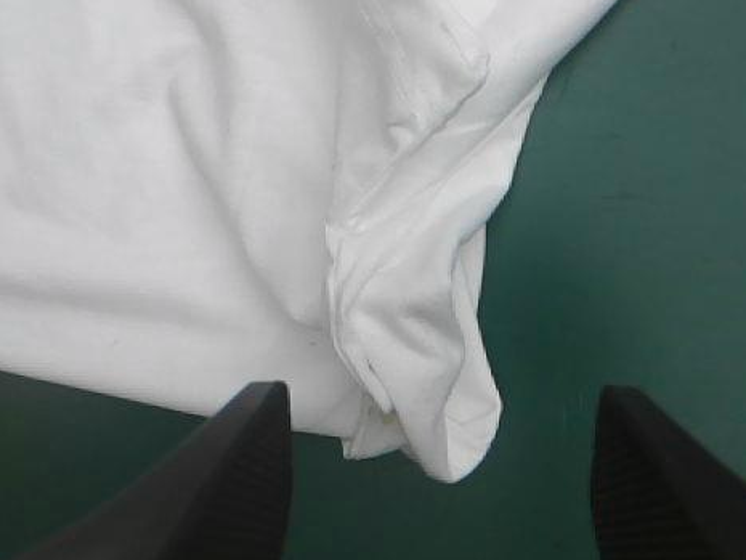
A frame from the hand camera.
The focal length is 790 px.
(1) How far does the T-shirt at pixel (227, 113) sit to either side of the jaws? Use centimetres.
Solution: 7.6 cm left
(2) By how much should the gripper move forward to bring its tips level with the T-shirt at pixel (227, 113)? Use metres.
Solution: 0.179 m
